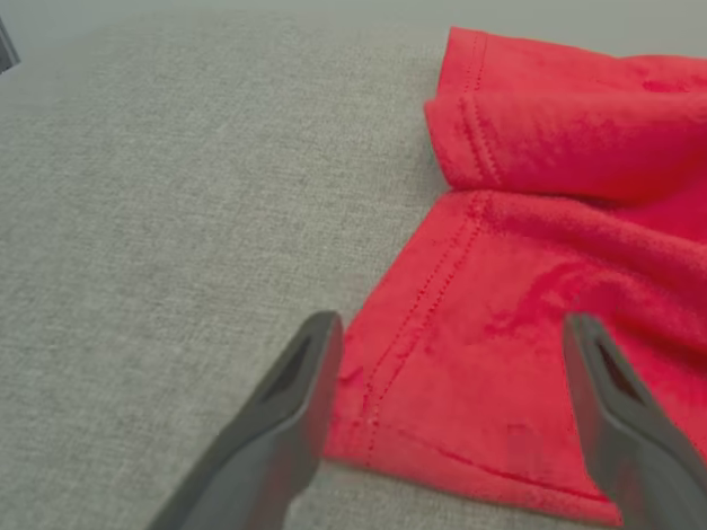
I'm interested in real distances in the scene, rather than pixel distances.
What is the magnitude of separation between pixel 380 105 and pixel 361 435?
0.157 metres

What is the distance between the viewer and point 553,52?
240 millimetres

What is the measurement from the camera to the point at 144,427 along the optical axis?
0.454 ft

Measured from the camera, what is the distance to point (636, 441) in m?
0.071

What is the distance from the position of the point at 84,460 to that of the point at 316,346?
0.075 m

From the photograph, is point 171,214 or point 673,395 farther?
point 171,214

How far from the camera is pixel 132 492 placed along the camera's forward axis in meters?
0.127

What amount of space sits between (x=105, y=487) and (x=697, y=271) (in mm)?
152

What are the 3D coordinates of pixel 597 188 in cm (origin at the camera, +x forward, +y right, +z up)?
(16.9, 7.8, 2.5)

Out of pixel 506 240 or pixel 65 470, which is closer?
pixel 65 470

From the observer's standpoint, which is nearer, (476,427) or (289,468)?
(289,468)

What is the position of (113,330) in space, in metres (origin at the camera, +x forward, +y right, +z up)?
(0.161, -0.065, -0.018)

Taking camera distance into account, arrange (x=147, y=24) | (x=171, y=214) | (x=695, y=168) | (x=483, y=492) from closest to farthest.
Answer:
(x=483, y=492) → (x=695, y=168) → (x=171, y=214) → (x=147, y=24)

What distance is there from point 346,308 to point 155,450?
2.38 inches

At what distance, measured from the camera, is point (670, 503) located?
0.063 meters

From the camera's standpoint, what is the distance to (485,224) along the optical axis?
17.2cm

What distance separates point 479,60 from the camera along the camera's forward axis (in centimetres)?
23.7

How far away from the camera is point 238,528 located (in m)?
0.068

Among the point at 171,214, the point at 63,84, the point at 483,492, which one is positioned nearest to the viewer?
the point at 483,492

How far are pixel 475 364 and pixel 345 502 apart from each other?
0.048 m

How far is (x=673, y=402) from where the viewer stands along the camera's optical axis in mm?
129

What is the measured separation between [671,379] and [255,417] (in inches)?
4.37

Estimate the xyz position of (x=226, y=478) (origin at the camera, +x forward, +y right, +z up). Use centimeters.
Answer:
(7.2, -1.6, -2.8)
